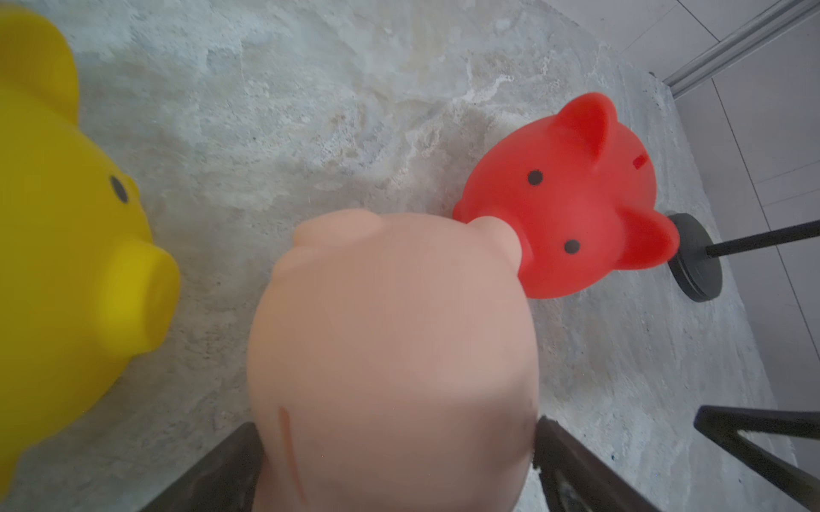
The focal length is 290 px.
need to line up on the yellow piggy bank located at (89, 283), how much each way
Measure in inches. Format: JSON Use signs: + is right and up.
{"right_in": -2.9, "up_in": 2.1}
